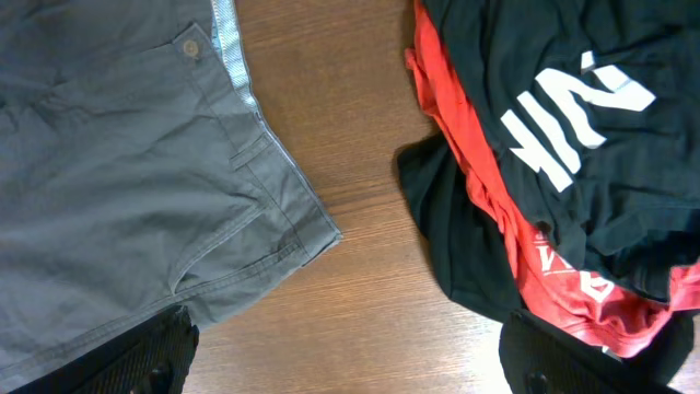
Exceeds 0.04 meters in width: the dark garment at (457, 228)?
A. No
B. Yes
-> B
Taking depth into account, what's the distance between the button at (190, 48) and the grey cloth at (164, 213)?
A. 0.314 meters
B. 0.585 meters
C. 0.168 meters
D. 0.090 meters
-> C
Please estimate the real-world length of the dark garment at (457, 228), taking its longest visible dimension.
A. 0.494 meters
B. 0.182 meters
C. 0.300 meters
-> B
